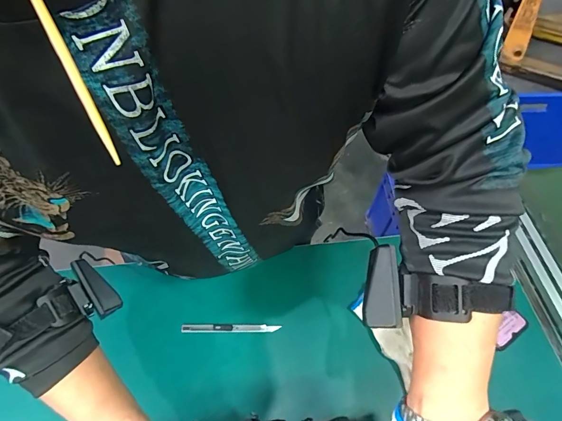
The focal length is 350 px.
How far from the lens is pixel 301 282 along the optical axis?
0.612 m

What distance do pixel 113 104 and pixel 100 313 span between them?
0.293 m

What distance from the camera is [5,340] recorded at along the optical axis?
1.031 ft

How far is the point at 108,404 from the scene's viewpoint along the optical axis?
1.129 ft

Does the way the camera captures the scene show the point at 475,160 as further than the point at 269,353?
No

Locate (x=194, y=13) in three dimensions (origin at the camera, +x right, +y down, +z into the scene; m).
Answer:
(-0.039, -0.089, 0.160)

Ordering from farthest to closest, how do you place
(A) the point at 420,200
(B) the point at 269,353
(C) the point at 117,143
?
(B) the point at 269,353
(A) the point at 420,200
(C) the point at 117,143

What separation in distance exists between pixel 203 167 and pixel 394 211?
3.882 feet

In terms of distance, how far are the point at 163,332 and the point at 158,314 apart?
0.031 m

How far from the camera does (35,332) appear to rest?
0.329 meters

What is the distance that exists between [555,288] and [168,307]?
0.624m

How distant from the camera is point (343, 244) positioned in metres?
0.632

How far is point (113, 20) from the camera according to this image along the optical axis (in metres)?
0.151

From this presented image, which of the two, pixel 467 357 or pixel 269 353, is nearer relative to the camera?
pixel 467 357

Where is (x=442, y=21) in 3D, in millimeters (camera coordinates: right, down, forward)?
(91, -107, 200)

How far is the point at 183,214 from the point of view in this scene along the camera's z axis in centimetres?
27.6

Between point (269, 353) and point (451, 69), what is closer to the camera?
point (451, 69)

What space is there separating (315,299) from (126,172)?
17.19 inches

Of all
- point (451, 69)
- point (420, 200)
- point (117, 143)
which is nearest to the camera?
point (117, 143)

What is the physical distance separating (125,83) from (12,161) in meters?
0.088

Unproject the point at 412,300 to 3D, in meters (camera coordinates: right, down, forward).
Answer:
(0.109, 0.075, 0.294)

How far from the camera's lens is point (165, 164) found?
220 mm

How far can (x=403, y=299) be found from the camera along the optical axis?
0.293m
